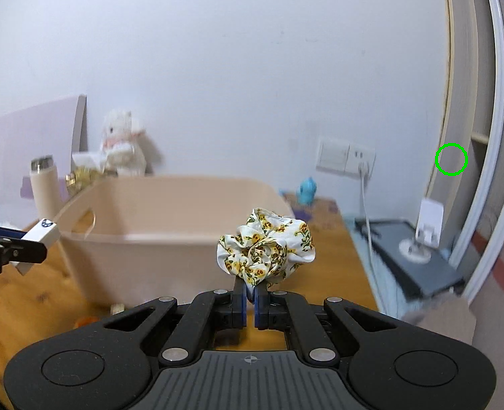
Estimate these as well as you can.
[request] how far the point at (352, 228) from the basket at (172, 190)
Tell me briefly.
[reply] Roughly 503 mm.
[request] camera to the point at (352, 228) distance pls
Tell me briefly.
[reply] About 670 mm.
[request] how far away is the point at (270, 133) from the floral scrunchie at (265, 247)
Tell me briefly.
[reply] Estimated: 592 mm.
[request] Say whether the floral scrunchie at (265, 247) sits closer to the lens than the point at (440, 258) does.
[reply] yes
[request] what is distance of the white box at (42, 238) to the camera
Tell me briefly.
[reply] Close to 160 mm.
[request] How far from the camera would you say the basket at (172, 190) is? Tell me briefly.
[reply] Somewhere near 410 mm.
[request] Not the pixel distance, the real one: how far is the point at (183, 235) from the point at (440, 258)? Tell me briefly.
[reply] I get 639 mm.
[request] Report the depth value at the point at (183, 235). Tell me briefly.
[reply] Around 437 mm.
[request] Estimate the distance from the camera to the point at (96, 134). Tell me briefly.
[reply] 727 mm from the camera.
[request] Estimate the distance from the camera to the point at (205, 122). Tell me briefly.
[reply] Estimated at 685 mm.
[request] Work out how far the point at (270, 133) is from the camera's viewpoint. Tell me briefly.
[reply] The camera is 679 mm from the point at (270, 133).
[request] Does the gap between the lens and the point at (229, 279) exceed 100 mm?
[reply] yes
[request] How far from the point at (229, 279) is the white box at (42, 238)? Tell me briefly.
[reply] About 194 mm, straight-line.
